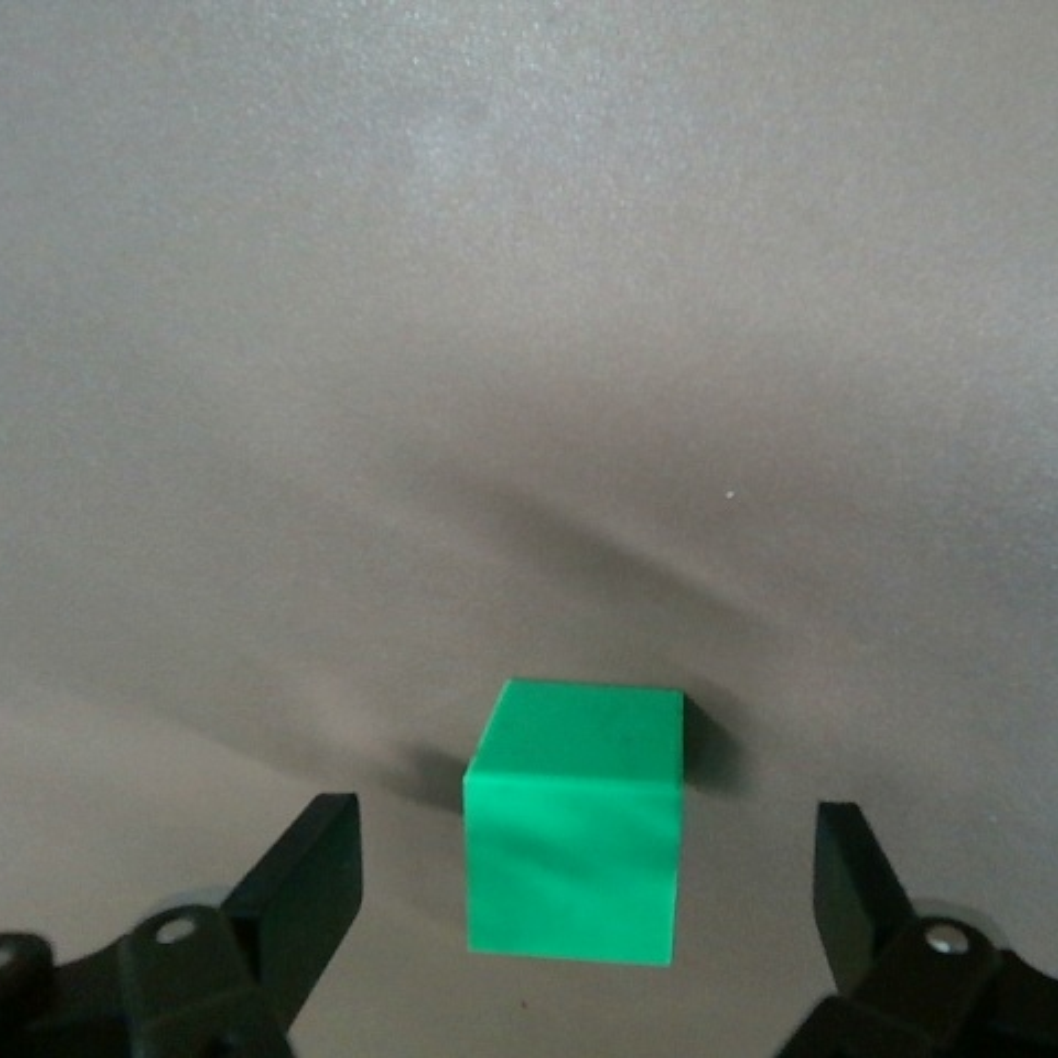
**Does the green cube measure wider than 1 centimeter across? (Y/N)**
Y

